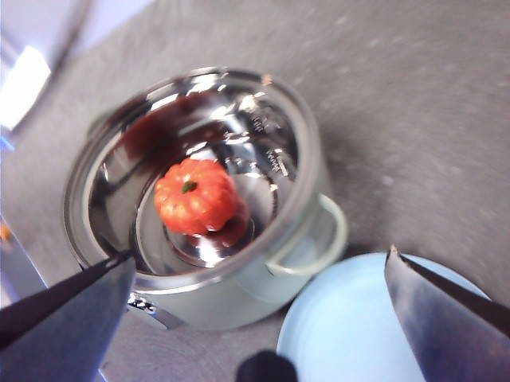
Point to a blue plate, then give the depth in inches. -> <351, 326>, 13.3 in
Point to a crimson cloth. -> I can't find the crimson cloth in this picture.
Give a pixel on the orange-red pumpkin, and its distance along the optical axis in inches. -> <195, 195>, 13.0 in
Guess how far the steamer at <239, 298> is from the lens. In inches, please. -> 11.3 in
